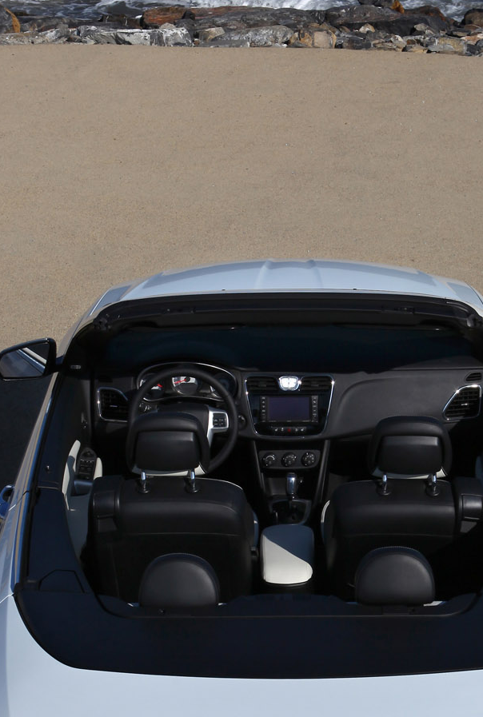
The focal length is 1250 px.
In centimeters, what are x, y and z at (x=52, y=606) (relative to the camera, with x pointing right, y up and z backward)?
(-46, -60, -298)

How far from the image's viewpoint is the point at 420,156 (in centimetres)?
925

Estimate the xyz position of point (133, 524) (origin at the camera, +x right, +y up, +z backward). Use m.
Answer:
(-0.29, -0.45, -3.38)

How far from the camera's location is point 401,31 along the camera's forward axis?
48.3 feet

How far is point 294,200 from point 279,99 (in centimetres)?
209

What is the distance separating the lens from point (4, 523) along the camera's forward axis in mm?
3557

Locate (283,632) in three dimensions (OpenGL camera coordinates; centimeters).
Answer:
(10, -64, -288)

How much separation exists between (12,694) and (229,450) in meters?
1.46

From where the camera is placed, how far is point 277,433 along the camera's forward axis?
4.29 metres

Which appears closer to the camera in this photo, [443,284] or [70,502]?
[70,502]

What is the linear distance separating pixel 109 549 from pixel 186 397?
2.54ft

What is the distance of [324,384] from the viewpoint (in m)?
4.31

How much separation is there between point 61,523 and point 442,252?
4947 mm

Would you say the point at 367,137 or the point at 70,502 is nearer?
the point at 70,502

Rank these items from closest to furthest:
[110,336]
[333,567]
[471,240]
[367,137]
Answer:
[333,567] < [110,336] < [471,240] < [367,137]

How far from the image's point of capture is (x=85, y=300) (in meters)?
7.37

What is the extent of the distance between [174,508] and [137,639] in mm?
559

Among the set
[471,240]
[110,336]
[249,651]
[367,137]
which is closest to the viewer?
[249,651]

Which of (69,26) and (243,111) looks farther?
(69,26)

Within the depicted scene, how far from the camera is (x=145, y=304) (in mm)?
4067

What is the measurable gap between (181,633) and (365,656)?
438 millimetres

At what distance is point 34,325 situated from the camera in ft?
23.3

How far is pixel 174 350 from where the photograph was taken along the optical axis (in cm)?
427
